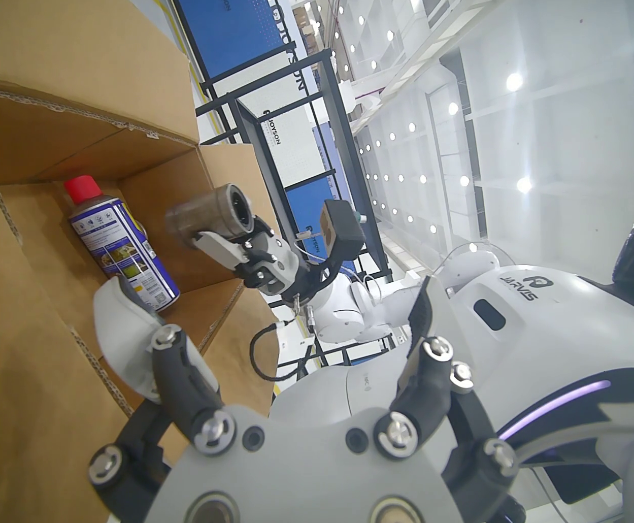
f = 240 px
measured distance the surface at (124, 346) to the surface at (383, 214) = 24.8ft
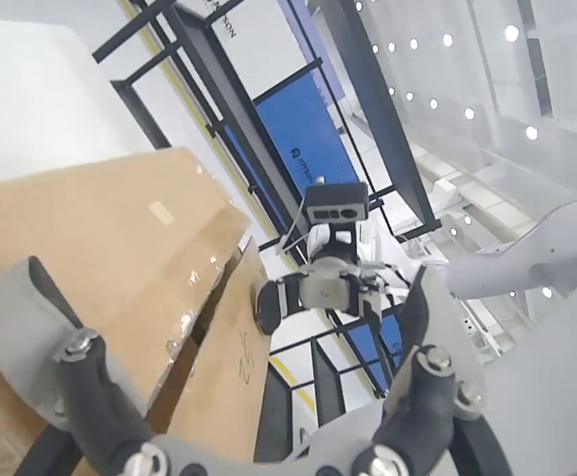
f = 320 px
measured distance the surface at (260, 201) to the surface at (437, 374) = 10.5ft
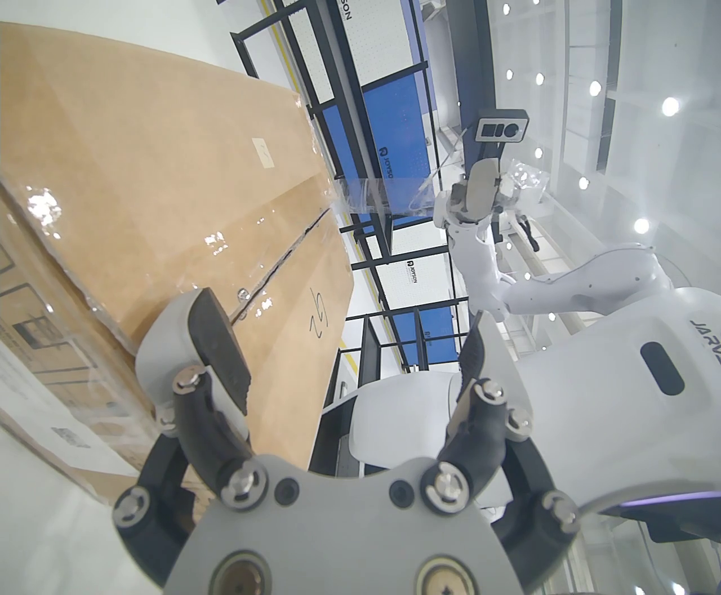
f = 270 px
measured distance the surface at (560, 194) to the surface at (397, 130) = 13.3ft
